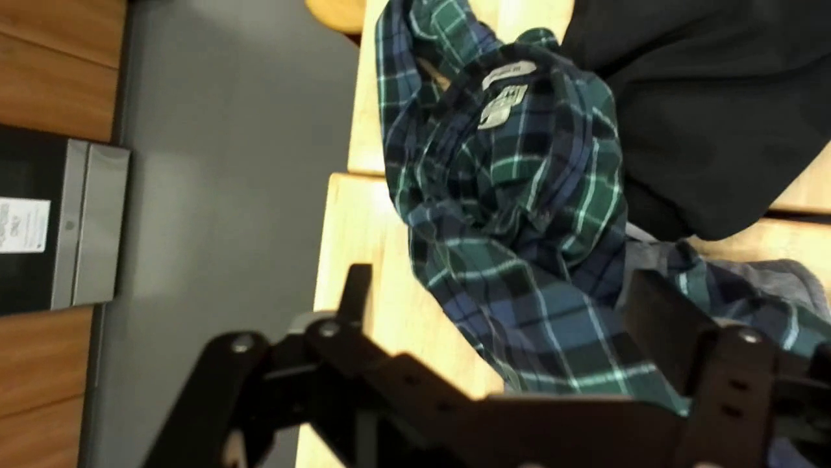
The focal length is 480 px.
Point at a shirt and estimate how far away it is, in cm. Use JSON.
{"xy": [503, 143], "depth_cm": 38.4}
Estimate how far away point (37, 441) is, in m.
2.356
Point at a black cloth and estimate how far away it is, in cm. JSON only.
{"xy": [714, 67], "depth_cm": 38.2}
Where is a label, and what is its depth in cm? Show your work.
Position in the image: (24, 213)
Endpoints: (25, 199), (25, 253)
Apparent span = 253 - 199 = 54 px
Physical span ≈ 23.7 cm
Distance = focal length * physical span / apparent span = 480 * 23.7 / 54 = 210.7 cm
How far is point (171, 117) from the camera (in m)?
2.361
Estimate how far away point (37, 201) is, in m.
2.107
